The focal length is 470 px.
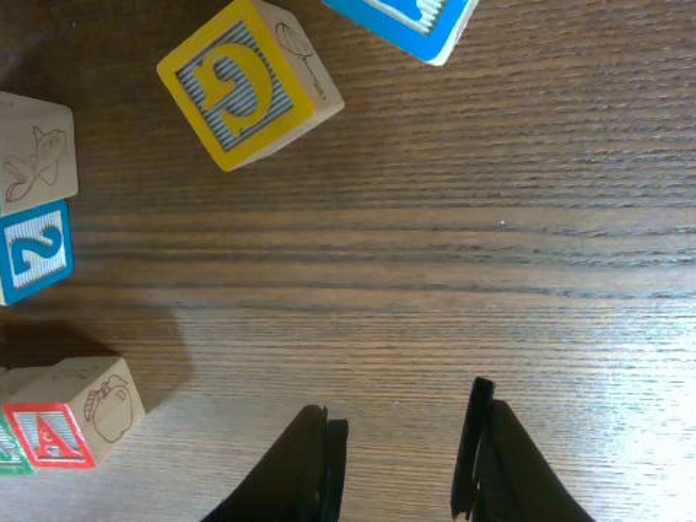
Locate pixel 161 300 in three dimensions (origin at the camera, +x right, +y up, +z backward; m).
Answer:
(-0.070, -0.015, -0.180)

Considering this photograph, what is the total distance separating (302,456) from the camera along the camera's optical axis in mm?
69

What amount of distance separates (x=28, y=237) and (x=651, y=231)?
19.6cm

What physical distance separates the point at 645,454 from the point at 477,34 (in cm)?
14.9

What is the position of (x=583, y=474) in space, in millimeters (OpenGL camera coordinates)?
(86, -78, -165)

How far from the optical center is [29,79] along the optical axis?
0.16 meters

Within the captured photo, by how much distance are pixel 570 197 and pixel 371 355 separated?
8.4cm

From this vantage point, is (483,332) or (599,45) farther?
(483,332)

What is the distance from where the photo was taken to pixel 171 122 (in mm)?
153

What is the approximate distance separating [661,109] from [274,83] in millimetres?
101

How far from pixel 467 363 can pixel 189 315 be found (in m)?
0.10

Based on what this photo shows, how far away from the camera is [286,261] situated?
0.531 ft

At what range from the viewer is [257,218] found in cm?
15.9

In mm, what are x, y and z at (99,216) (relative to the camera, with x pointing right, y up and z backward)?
(-89, 16, -173)

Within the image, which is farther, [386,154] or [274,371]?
[274,371]

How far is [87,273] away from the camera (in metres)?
0.18

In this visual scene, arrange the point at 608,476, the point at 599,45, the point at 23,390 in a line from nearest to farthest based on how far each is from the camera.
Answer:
the point at 599,45
the point at 608,476
the point at 23,390

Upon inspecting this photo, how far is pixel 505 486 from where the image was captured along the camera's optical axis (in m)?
0.06

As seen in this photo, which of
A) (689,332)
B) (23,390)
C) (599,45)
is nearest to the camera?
(599,45)

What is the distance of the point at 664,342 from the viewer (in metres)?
0.14

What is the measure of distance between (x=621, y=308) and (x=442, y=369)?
0.199 ft

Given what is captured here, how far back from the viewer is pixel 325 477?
84 mm
